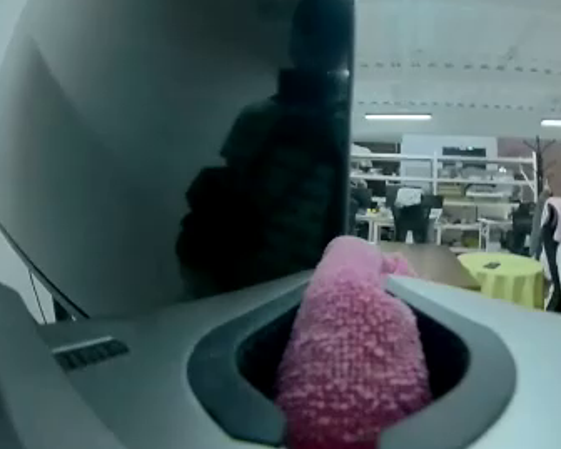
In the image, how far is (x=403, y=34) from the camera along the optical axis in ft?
6.422

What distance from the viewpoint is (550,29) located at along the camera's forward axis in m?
1.033

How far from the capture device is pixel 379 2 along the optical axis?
1564mm

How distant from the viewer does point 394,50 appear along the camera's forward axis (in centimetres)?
232.9

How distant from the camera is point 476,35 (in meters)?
1.595

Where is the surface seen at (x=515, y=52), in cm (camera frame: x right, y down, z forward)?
(268.6, -188.7, 162.2)

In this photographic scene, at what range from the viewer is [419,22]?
1686mm

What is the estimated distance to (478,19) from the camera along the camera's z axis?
135.3cm

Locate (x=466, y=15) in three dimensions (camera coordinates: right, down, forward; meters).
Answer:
(1.667, -1.896, 1.367)

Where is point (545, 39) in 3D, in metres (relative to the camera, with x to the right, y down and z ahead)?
(2.734, -1.810, 1.195)

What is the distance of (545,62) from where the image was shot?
1554mm

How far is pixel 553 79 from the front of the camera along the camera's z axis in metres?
1.752
